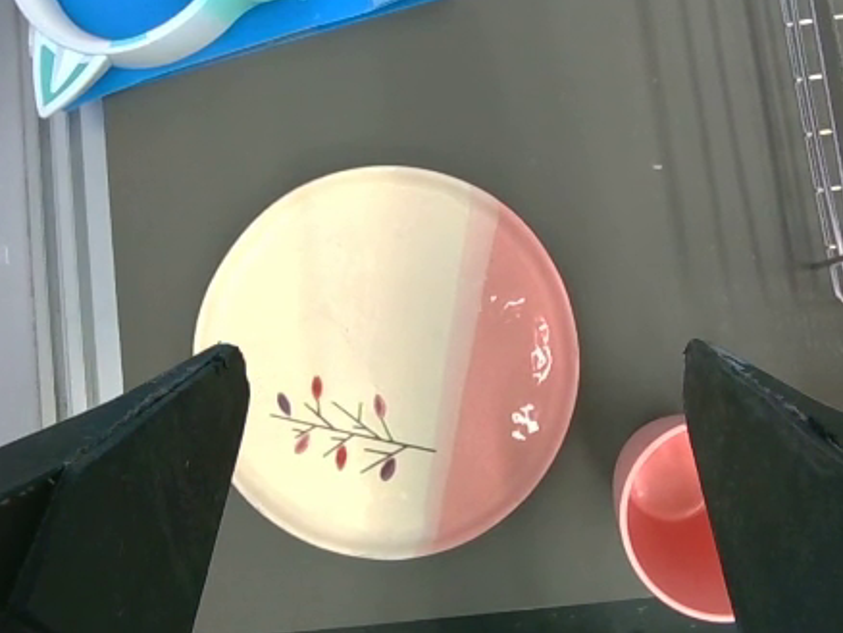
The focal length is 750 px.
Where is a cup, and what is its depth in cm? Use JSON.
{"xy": [659, 493], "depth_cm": 38.5}
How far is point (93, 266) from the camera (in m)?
0.44
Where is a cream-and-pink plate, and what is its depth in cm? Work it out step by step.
Pixel: (393, 306)
Opposite edges: (338, 173), (446, 548)
Apparent size = sqrt((446 - 338)**2 + (548 - 173)**2) = 390 px
Actual size ~ 20.9 cm
Distance from the camera = focal length * actual size / apparent size = 750 * 20.9 / 390 = 40.2 cm
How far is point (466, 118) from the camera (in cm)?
42.4
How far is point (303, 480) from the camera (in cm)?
40.5
